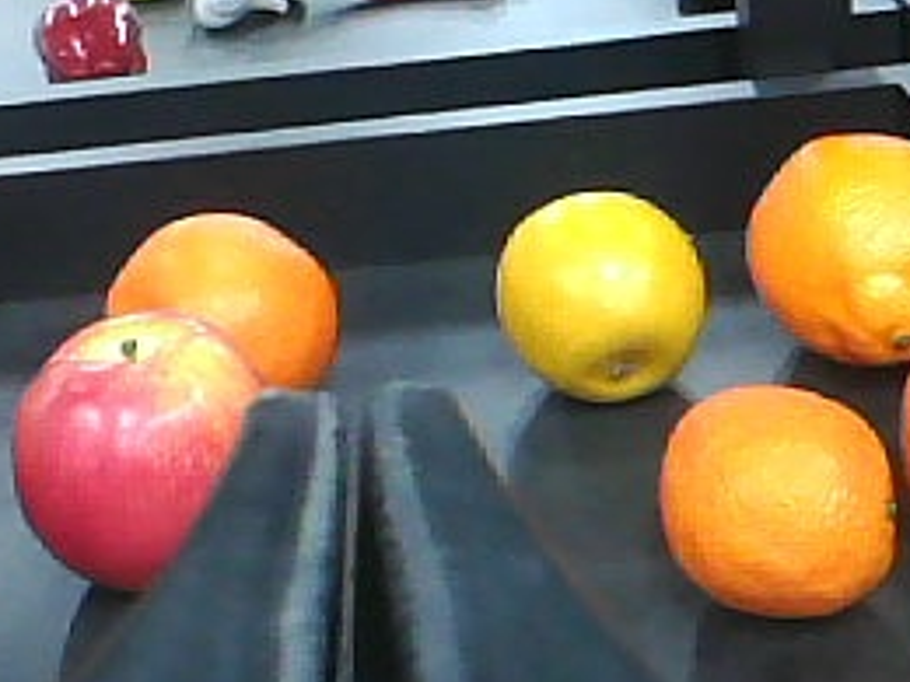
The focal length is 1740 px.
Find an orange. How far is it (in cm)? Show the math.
Pixel: (225, 292)
Opposite edges: (138, 245), (337, 338)
Apparent span = sqrt((337 - 138)^2 + (338 - 245)^2) = 220 px
Physical span ≈ 9.0 cm
Depth = focal length * physical span / apparent span = 1740 * 9.0 / 220 = 71.2 cm
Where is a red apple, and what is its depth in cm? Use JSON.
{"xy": [141, 442], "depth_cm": 58.4}
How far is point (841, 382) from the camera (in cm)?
69.7
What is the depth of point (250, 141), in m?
0.853
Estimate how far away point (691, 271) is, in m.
0.688
